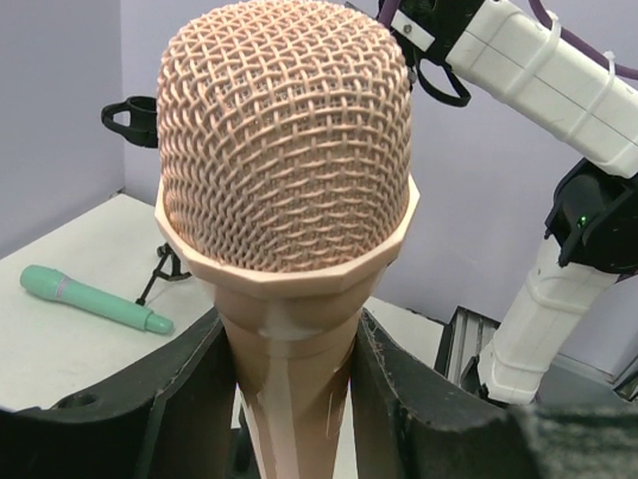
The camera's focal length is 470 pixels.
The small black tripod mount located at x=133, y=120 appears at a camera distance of 0.51m.
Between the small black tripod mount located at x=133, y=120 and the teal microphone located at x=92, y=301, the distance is 0.30m.
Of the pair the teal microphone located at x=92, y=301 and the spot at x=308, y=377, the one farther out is the teal microphone located at x=92, y=301.
